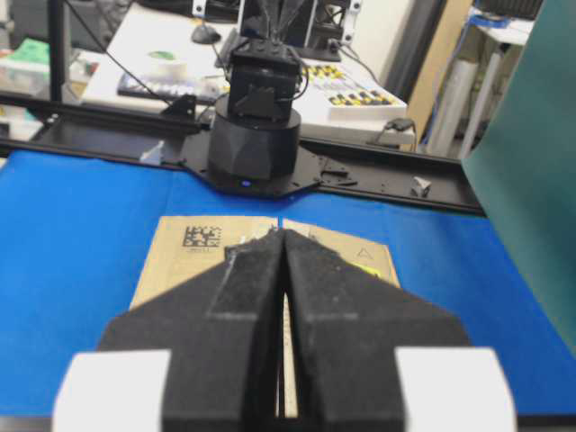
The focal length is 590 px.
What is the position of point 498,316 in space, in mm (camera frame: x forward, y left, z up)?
(663, -242, -105)

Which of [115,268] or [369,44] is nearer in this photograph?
[115,268]

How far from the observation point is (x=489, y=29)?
264.5 centimetres

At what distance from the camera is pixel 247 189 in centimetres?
78.1

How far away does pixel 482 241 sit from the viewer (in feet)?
2.66

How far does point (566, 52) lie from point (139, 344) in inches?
30.59

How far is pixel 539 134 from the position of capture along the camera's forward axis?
0.77m

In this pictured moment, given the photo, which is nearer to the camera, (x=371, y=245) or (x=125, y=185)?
(x=371, y=245)

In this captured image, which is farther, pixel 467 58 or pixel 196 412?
pixel 467 58

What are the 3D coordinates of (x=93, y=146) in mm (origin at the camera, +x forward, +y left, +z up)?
(850, 278, 113)

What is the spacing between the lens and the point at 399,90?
2723mm

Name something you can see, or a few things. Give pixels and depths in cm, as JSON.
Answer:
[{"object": "box", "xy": [200, 261], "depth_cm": 45.9}]

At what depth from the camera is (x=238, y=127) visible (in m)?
0.76

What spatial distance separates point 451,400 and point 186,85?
123.1cm

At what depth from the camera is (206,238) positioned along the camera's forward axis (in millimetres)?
488

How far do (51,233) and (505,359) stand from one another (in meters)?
0.50

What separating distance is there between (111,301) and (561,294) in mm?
497

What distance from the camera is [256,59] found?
0.70m
